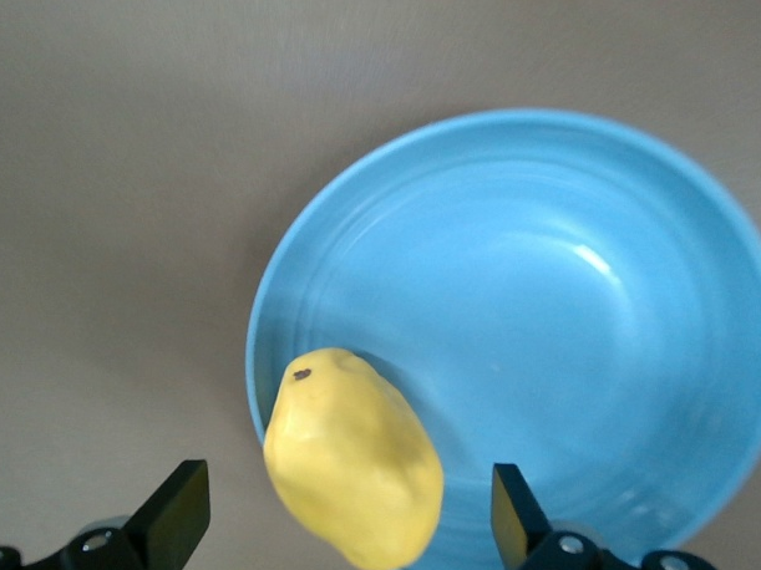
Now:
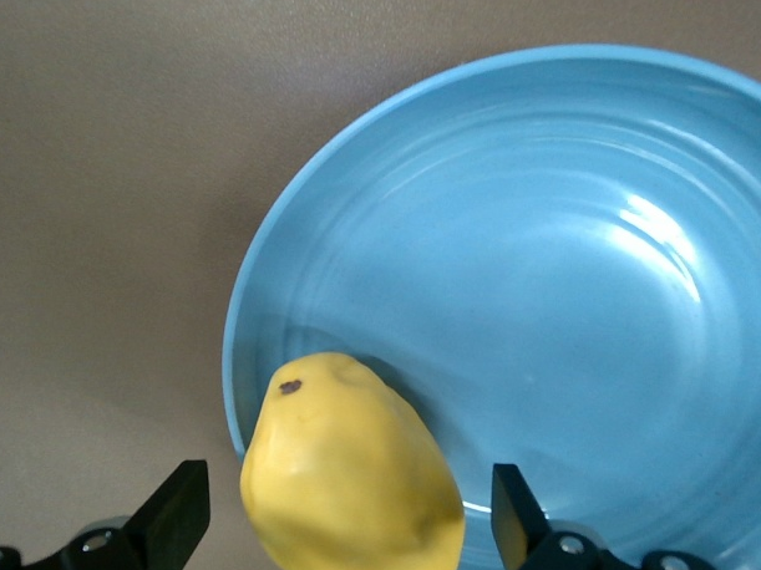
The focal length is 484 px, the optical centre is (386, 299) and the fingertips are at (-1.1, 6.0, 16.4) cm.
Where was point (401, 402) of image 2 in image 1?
[390, 387]
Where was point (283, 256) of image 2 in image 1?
[294, 272]
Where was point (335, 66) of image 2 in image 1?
[333, 120]
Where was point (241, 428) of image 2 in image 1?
[260, 411]
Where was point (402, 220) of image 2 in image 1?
[390, 240]
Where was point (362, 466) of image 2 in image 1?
[360, 435]
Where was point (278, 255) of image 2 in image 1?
[290, 271]
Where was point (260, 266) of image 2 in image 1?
[277, 280]
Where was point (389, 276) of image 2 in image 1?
[379, 285]
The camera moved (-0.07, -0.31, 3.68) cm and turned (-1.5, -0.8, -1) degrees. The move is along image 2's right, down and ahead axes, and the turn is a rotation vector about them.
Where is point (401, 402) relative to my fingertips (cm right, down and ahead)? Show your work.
Match in image 1: (390, 387)
Lens distortion: small
Corrected for the turn = (390, 387) rotated by (1.5, 0.8, 1) degrees = (395, 374)
Parallax in y = 374 - 402 = -28 px
Pixels from centre = 374 - 299 = 75 px
Depth = (focal length * move down - pixels from centre * move ahead) / parallax = (484 * (-0.31) - 75 * 3.68) / (-28) = (-150.04 - 276) / (-28) = -426.04 / (-28) = 15.2 cm
Right of the camera = (x - centre x) * depth / focal length = (401 - 386) * 15.2 / 484 = 0.5 cm
Down from the camera = (y - centre y) * depth / focal length = (402 - 299) * 15.2 / 484 = 3.2 cm
From the fingertips = (right, down, depth) - fingertips = (0.5, 3.2, 15.2) - (-1.1, 6.0, 16.4) = (1.6, -2.8, -1.2) cm
Would closing now pinch that exact spot? no
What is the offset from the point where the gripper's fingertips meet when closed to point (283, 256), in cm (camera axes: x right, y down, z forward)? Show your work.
Match in image 1: (294, 272)
Lens distortion: small
Corrected for the turn = (294, 272) rotated by (1.5, 0.8, 1) degrees = (301, 258)
Parallax in x = 301 - 283 = 18 px
Pixels from centre = 301 - 386 = -85 px
Depth = (focal length * move right - pixels from centre * move ahead) / parallax = (484 * (-0.07) - (-85) * 3.68) / 18 = (-33.88 - (-312.8)) / 18 = 278.92 / 18 = 15.5 cm
Right of the camera = (x - centre x) * depth / focal length = (283 - 386) * 15.5 / 484 = -3.3 cm
Down from the camera = (y - centre y) * depth / focal length = (256 - 299) * 15.5 / 484 = -1.4 cm
From the fingertips = (right, down, depth) - fingertips = (-3.3, -1.4, 15.5) - (-1.1, 6.0, 16.4) = (-2.2, -7.4, -0.9) cm
Would closing now pinch that exact spot? no
